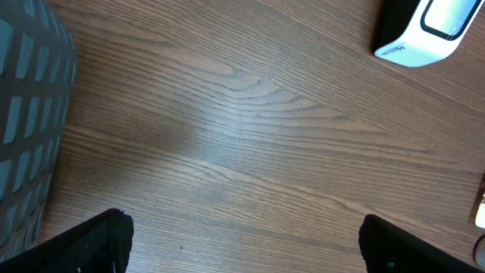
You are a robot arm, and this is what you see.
Question: how far ahead of the gripper tips is the white scanner located at column 428, row 30 along its axis
Give it in cm.
Answer: 26.0 centimeters

Question: need to line up on the white scanner located at column 428, row 30, how much each way
Give it in cm.
Answer: right: 23.0 centimeters, then up: 5.8 centimeters

